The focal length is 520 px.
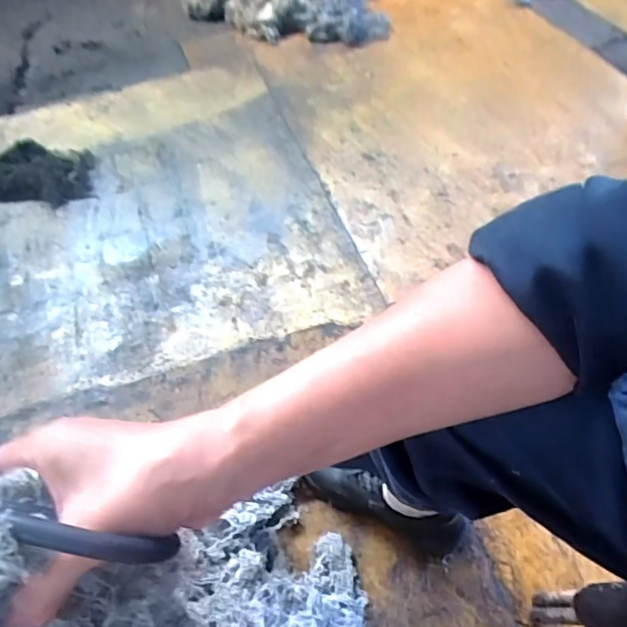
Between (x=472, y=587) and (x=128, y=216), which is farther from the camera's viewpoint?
(x=128, y=216)

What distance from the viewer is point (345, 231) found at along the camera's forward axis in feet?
3.56

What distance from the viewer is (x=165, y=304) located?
3.336 ft

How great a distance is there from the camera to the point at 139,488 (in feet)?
0.72

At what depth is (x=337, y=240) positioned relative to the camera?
3.514ft

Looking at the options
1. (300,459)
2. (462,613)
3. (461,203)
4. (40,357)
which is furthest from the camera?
(461,203)

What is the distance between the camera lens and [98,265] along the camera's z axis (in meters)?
1.10

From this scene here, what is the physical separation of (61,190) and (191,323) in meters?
0.56

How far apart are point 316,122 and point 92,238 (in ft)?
2.06

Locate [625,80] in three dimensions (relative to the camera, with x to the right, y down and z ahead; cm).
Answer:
(71.4, -53.1, 120.0)

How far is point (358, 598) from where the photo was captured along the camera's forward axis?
0.67 m

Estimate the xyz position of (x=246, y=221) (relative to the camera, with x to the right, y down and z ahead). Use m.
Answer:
(-0.149, -0.205, 1.152)

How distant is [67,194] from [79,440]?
3.870 ft

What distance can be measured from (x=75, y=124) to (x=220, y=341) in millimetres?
906

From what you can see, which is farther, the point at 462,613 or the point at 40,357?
the point at 40,357

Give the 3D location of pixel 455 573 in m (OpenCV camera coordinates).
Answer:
(0.190, 0.349, 0.684)

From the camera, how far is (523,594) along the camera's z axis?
669 millimetres

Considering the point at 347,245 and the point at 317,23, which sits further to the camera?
the point at 317,23

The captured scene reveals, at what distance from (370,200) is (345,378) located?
912 mm

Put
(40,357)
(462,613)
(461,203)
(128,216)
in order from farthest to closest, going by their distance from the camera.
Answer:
1. (128,216)
2. (461,203)
3. (40,357)
4. (462,613)

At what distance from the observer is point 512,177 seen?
3.611 feet

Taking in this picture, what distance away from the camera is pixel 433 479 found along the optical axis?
38.4 cm

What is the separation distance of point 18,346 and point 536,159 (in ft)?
3.69
